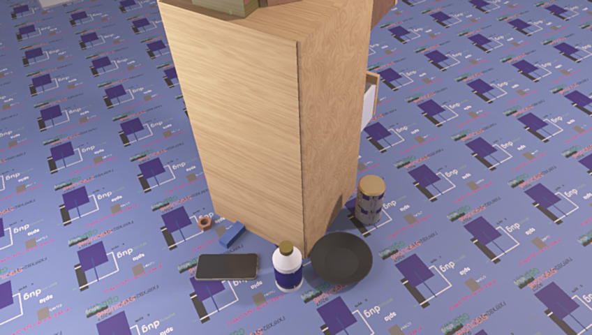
Depth of the block located at [232, 234] from the viewer? Reply in plain English. Answer: About 1.079 metres from the camera.
Measure the straight-line distance from the plate located at [341, 258] to the phone located at [227, 266]. Reply in plain English. Answer: approx 0.269 metres
How much farther into the scene does the phone located at [227, 266] lie than the point at [331, 109]? Reply in plain English. Answer: 0.201 metres farther.
What is the depth value of the point at [64, 82]? Reply in plain English. Answer: It's 1.581 metres away.
How far does the camera sit from the plate located at [341, 258]? Reply in plain English. Answer: The depth is 1.041 metres.
Camera distance of the bottle located at [287, 267]? Reply in plain English. Answer: About 0.919 metres from the camera.
